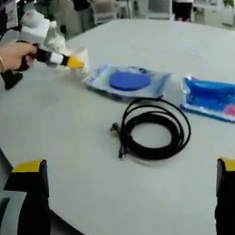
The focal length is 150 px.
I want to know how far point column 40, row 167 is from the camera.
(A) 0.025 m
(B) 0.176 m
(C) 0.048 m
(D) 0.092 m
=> (D) 0.092 m
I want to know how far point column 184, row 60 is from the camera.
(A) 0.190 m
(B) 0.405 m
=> (B) 0.405 m
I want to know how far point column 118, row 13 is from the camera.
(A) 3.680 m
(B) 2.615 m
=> (B) 2.615 m
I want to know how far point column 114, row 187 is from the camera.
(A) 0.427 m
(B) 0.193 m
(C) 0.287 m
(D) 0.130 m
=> (B) 0.193 m
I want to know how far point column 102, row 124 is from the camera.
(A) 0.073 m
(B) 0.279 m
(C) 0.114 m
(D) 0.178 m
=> (B) 0.279 m
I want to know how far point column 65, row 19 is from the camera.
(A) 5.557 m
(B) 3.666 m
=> (B) 3.666 m
